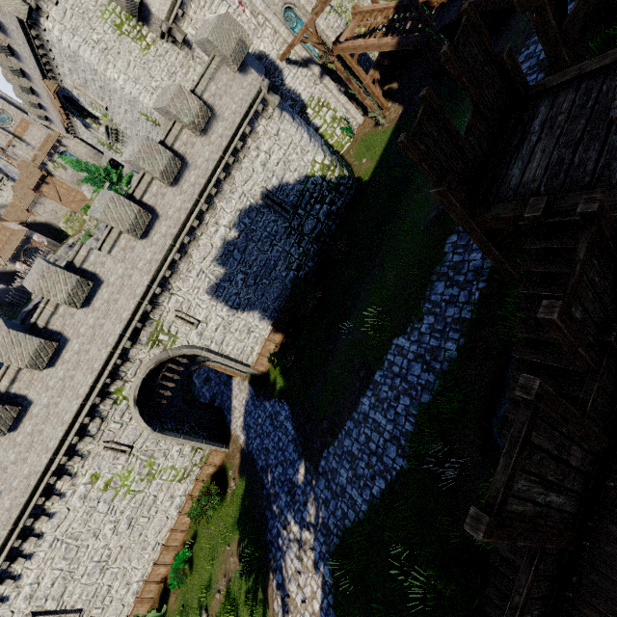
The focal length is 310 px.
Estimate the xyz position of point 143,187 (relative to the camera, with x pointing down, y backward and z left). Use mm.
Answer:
(-5720, -14586, 7817)

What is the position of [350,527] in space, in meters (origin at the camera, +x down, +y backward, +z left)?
(7.54, -10.61, -1.44)

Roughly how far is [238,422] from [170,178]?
569 inches

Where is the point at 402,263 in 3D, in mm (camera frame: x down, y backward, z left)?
(-1846, -12703, -3870)

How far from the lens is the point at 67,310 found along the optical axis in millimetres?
13750

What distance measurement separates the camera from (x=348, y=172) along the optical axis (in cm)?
2161

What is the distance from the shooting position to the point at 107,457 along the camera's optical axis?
51.8 feet

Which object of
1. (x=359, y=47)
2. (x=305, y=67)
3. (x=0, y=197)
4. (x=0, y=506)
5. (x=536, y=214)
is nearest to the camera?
(x=536, y=214)

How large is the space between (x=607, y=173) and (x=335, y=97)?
2432 centimetres

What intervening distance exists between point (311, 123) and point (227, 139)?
10913 millimetres

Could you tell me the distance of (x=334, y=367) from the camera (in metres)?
14.4

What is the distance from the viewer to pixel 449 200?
5820 mm

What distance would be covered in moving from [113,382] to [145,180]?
392 inches

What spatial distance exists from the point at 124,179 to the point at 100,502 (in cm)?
2897

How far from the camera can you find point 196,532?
1767 centimetres

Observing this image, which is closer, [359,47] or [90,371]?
[90,371]

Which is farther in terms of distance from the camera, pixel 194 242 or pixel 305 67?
pixel 305 67

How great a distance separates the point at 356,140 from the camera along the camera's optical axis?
82.3 ft

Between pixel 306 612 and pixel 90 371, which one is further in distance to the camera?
pixel 90 371

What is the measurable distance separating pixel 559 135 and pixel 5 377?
64.9 feet

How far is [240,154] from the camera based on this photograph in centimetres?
1723

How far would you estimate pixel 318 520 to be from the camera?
1184cm

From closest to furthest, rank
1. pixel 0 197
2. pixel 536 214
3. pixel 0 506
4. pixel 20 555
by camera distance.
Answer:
pixel 536 214, pixel 0 506, pixel 20 555, pixel 0 197
